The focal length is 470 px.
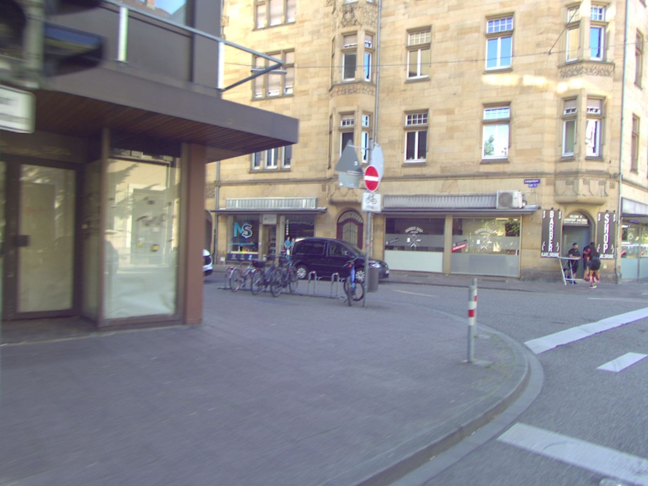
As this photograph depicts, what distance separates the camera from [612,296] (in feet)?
52.2

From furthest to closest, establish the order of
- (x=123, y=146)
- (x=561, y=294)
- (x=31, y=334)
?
(x=561, y=294), (x=123, y=146), (x=31, y=334)

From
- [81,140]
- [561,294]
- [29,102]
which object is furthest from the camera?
[561,294]

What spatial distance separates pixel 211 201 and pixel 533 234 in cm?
1709

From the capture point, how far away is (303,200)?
82.1ft

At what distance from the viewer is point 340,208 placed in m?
24.3

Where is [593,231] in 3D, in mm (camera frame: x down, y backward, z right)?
(-479, -21232, 11877)

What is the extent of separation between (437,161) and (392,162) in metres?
2.14

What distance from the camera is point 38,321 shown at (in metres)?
6.58

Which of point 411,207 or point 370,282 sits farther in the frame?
point 411,207

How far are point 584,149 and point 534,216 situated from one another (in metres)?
3.23

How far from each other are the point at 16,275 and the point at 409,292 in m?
10.9

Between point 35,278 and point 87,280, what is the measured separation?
693mm

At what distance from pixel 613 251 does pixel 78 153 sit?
21.7 metres

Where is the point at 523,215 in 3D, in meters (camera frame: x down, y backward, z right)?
(-1.16, -20.89, 8.69)

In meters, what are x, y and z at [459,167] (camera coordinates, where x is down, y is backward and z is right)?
(-3.34, -21.94, 6.19)

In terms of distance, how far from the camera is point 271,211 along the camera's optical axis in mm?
25846

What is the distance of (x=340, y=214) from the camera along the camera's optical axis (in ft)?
80.4

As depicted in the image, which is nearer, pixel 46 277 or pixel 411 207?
pixel 46 277

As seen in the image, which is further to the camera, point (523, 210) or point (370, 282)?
point (523, 210)

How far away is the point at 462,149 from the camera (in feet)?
71.8

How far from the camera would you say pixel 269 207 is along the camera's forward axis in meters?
24.7

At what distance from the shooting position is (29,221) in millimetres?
6688
